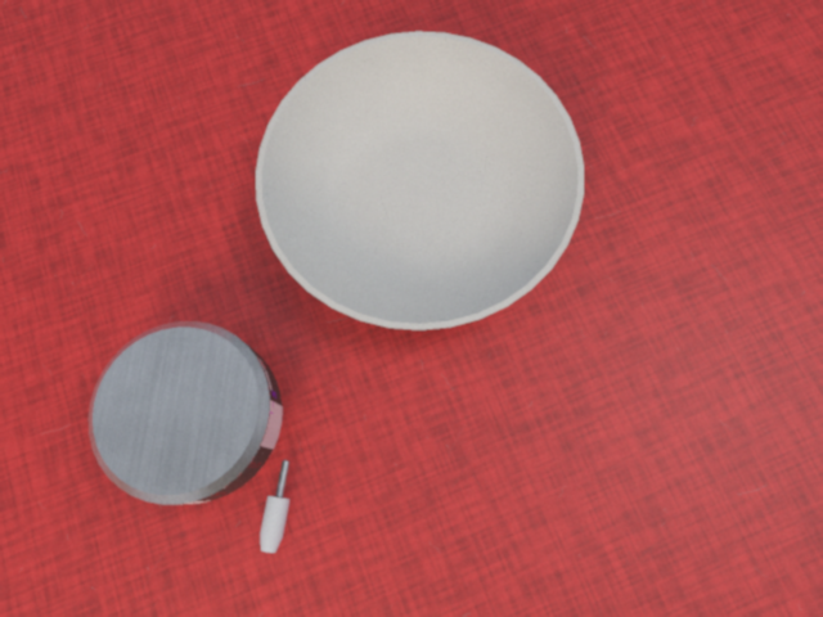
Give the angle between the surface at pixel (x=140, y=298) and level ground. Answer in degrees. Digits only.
0
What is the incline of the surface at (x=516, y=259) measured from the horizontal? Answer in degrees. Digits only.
42
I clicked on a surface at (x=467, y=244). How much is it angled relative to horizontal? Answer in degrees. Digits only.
0
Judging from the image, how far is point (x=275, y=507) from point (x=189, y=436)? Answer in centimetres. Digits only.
5.3
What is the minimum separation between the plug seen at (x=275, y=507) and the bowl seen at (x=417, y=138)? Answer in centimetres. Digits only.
7.9
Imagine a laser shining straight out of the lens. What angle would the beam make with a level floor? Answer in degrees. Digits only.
74
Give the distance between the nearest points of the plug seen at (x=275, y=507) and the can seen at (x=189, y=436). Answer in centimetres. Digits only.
0.7
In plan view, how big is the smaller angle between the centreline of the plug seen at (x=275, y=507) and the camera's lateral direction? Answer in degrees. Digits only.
81
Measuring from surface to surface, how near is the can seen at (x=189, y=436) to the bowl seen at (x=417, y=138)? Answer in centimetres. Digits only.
3.9
